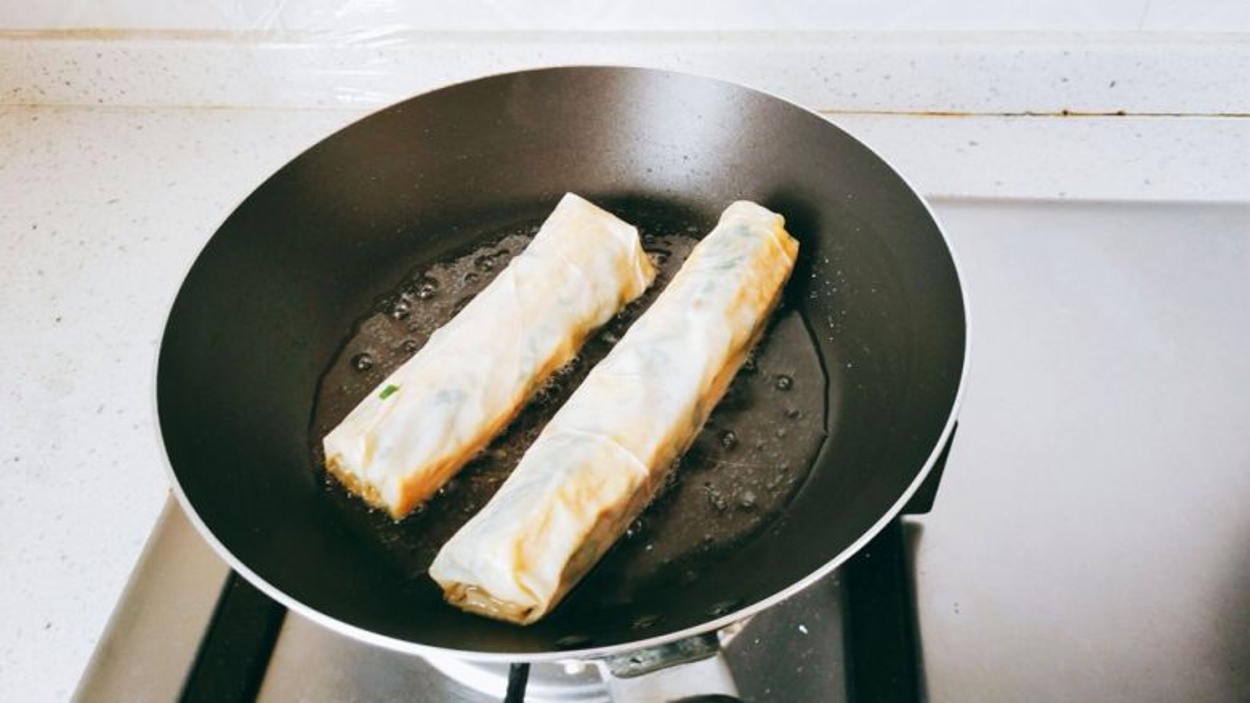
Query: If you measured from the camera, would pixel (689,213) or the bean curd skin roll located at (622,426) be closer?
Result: The bean curd skin roll located at (622,426)
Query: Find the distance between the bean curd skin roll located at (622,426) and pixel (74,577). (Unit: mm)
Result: 183 millimetres
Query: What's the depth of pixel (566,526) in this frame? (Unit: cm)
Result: 33.6 centimetres
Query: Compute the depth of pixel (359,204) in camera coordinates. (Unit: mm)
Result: 421 millimetres
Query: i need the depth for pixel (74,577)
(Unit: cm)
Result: 37.1 centimetres
